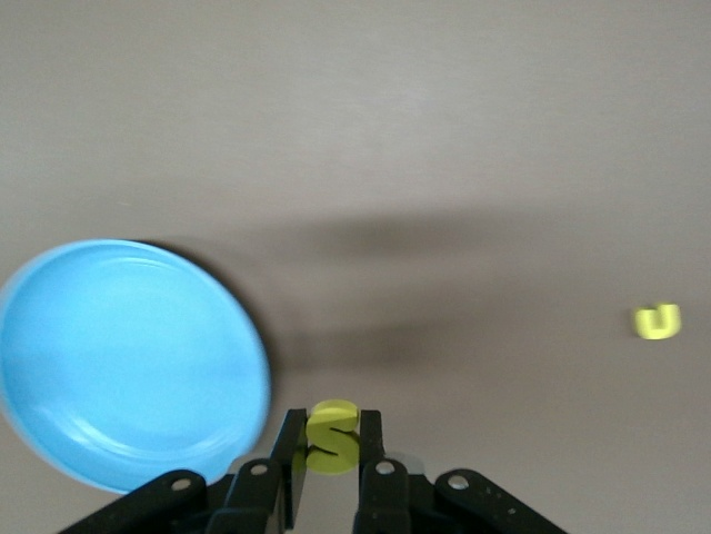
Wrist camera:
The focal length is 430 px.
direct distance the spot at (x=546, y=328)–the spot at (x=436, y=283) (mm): 86
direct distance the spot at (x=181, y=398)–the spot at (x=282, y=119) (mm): 219
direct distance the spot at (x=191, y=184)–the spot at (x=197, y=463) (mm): 211
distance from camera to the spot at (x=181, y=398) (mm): 327
